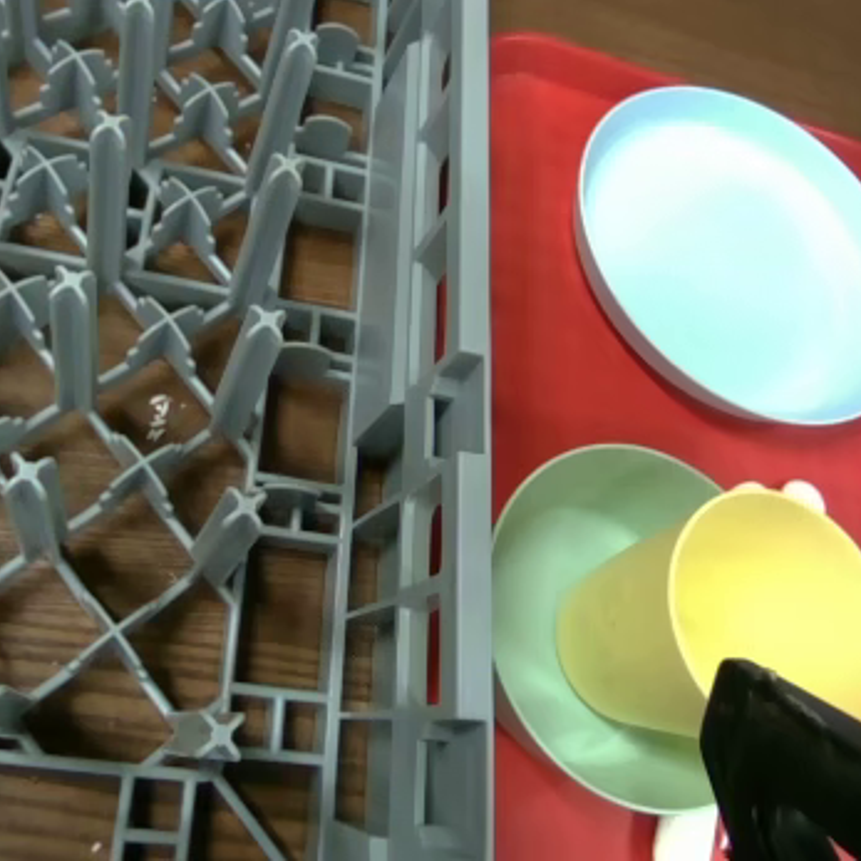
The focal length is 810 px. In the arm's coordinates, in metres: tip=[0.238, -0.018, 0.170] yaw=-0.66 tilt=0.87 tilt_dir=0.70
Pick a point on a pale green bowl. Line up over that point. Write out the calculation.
Pale green bowl: at (606, 492)
Spot straight below the gripper: (187, 726)
Gap right in the picture: about 0.153 m
Gap up in the picture: about 0.086 m
Picture right, in the arm's axes = (cos(yaw), sin(yaw)) = (cos(-0.66), sin(-0.66)) = (0.790, -0.613)
Picture up, in the arm's axes = (-sin(yaw), cos(yaw)) = (0.613, 0.790)
Move = gap right * picture right + gap up * picture up = 0.153 * (0.790, -0.613) + 0.086 * (0.613, 0.790) = (0.174, -0.026) m
Goal = tip + move = (0.238, -0.018) + (0.174, -0.026) = (0.412, -0.044) m
Length of the move = sqrt(0.174^2 + (-0.026)^2) = 0.176 m
Lined up before moving (within 0.02 m)? 0.176 >= 0.02, so no
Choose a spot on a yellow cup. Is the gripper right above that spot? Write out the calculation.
Yellow cup: at (750, 586)
Spot straight below the gripper: (187, 726)
Gap right in the picture: about 0.164 m
Gap up in the picture: about 0.041 m
Picture right, in the arm's axes = (cos(yaw), sin(yaw)) = (cos(-0.66), sin(-0.66)) = (0.790, -0.613)
Picture up, in the arm's axes = (-sin(yaw), cos(yaw)) = (0.613, 0.790)
Move = gap right * picture right + gap up * picture up = 0.164 * (0.790, -0.613) + 0.041 * (0.613, 0.790) = (0.155, -0.068) m
Goal = tip + move = (0.238, -0.018) + (0.155, -0.068) = (0.393, -0.086) m
Length of the move = sqrt(0.155^2 + (-0.068)^2) = 0.169 m
Lined up (within 0.02 m)? 0.169 >= 0.02, so no
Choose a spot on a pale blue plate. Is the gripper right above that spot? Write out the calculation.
Pale blue plate: at (745, 264)
Spot straight below the gripper: (187, 726)
Gap right in the picture: about 0.262 m
Gap up in the picture: about 0.219 m
Picture right, in the arm's axes = (cos(yaw), sin(yaw)) = (cos(-0.66), sin(-0.66)) = (0.790, -0.613)
Picture up, in the arm's axes = (-sin(yaw), cos(yaw)) = (0.613, 0.790)
Move = gap right * picture right + gap up * picture up = 0.262 * (0.790, -0.613) + 0.219 * (0.613, 0.790) = (0.341, 0.012) m
Goal = tip + move = (0.238, -0.018) + (0.341, 0.012) = (0.579, -0.006) m
Length of the move = sqrt(0.341^2 + 0.012^2) = 0.341 m
Lined up (within 0.02 m)? 0.341 >= 0.02, so no
